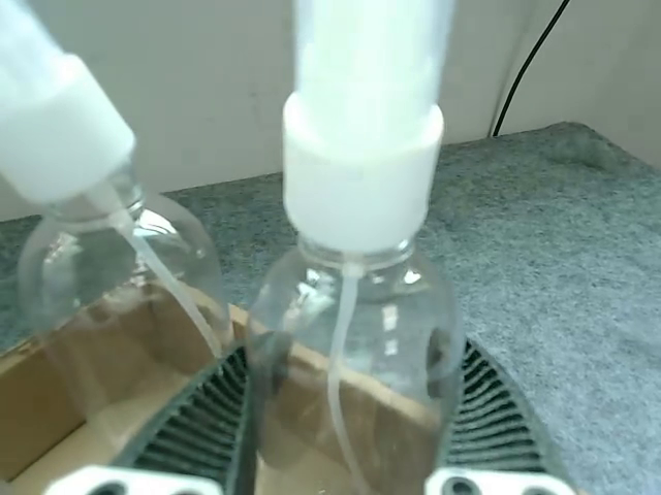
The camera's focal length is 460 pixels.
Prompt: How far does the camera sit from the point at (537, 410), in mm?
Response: Approx. 173 mm

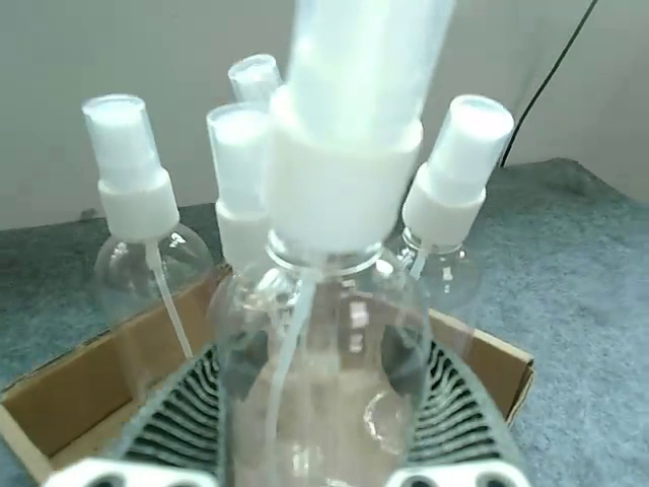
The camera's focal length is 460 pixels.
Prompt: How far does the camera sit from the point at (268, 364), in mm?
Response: Approx. 90 mm

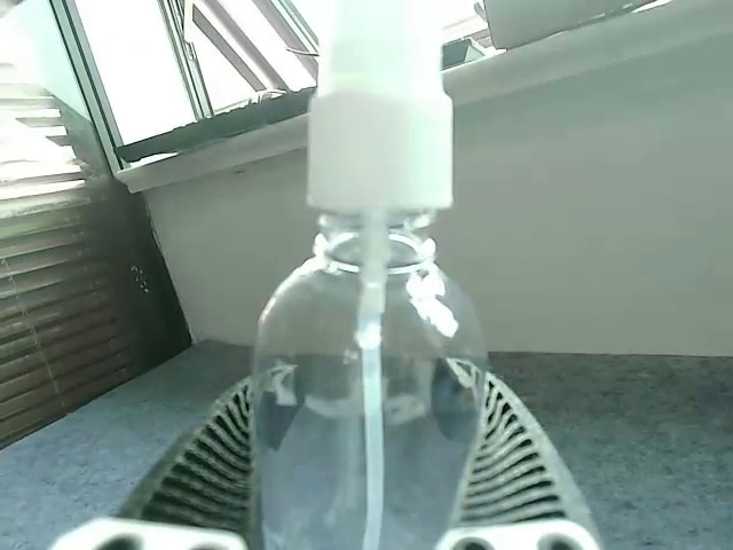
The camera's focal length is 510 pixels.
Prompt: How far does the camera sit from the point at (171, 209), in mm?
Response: Approx. 716 mm

